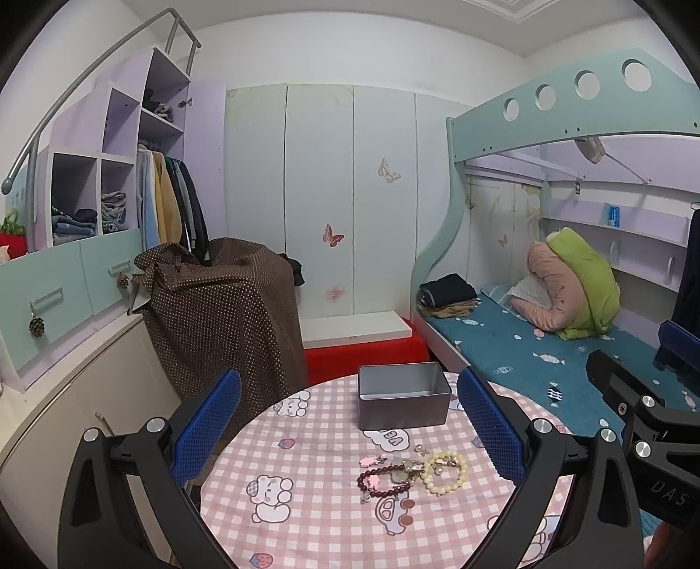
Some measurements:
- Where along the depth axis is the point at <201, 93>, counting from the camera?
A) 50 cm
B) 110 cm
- B
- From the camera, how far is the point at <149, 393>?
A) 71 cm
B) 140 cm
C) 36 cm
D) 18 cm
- A
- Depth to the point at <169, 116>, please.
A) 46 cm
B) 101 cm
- B
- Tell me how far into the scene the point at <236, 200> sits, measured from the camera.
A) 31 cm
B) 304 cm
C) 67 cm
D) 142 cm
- D
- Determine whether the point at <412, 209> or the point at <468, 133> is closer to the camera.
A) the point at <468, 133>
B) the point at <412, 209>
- A
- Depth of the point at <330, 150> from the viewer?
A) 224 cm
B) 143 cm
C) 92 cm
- B
